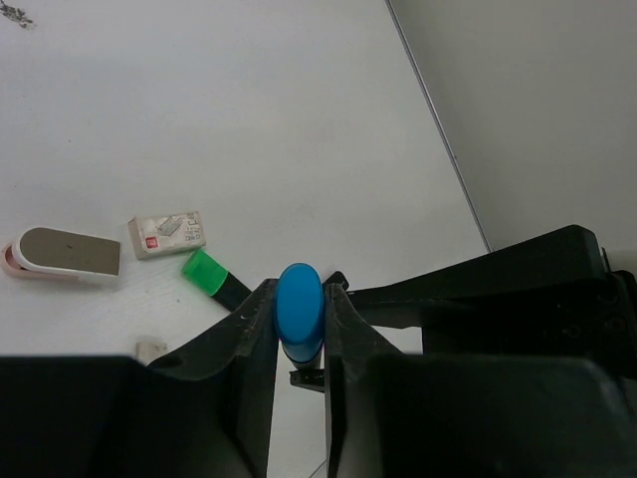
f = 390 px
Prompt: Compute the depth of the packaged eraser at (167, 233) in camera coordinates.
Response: Along the camera's viewing axis, the packaged eraser at (167, 233) is 304 mm out.

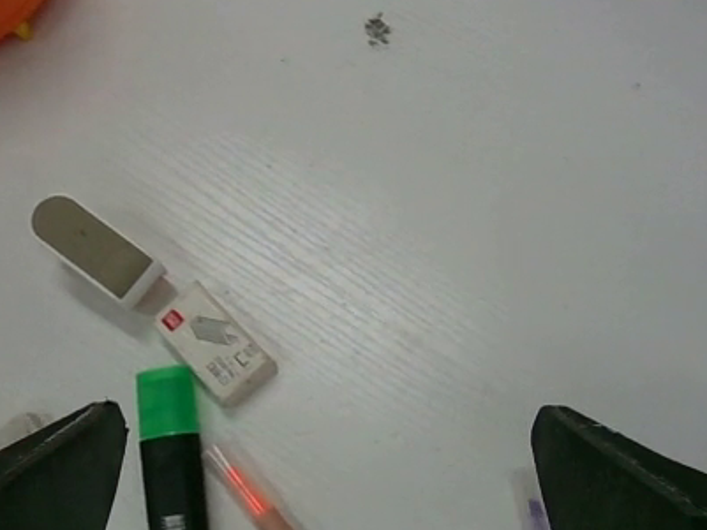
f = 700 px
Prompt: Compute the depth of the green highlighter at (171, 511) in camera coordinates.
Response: Along the camera's viewing axis, the green highlighter at (171, 511) is 288 mm out.

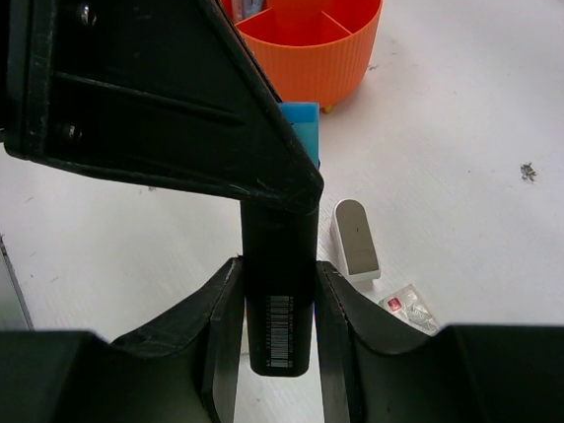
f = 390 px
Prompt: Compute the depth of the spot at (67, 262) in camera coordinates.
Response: Along the camera's viewing axis, the spot at (67, 262) is 334 mm out.

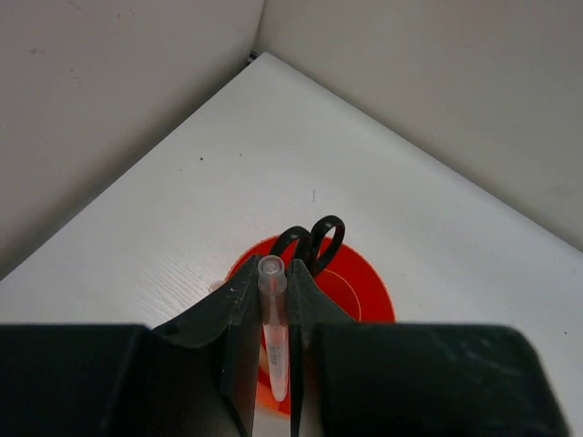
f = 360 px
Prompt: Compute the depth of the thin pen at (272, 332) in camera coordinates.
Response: Along the camera's viewing axis, the thin pen at (272, 332) is 138 mm out.

